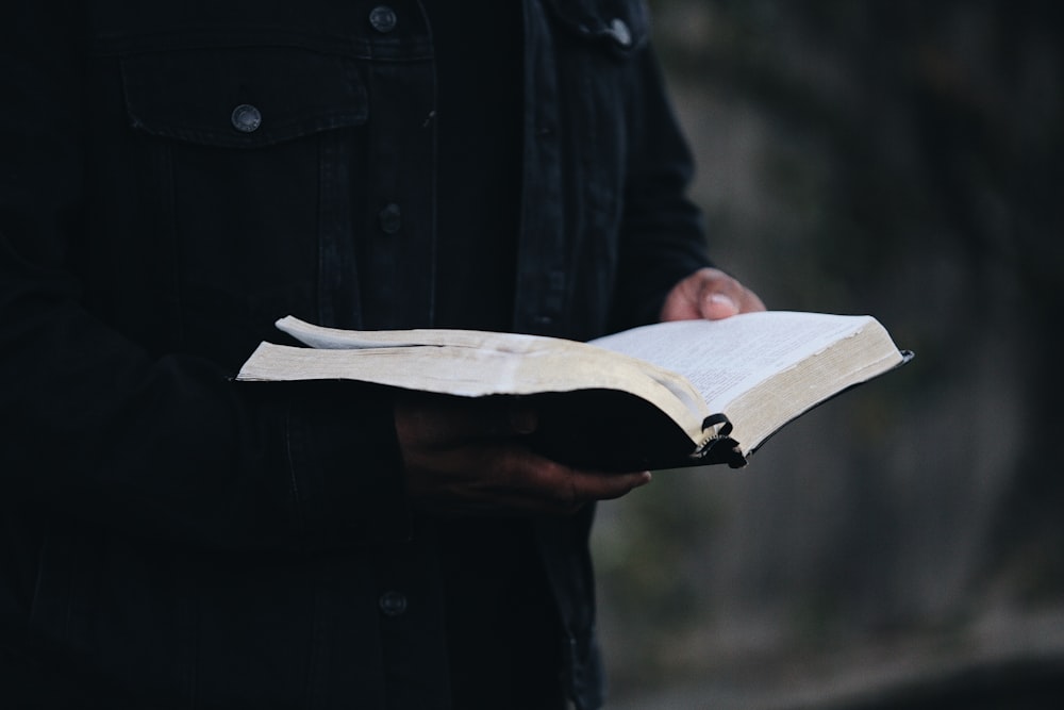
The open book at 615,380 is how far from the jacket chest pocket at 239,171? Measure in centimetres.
Roughly 24.2 cm.
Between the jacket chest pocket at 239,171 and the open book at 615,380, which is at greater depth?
The jacket chest pocket is the more distant one.
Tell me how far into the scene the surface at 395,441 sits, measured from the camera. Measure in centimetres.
About 86.8 cm from the camera.
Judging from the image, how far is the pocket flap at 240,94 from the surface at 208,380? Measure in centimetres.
Approximately 14.4 cm.
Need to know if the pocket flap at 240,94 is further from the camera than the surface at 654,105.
No.
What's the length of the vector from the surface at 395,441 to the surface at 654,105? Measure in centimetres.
Just about 39.5 cm.
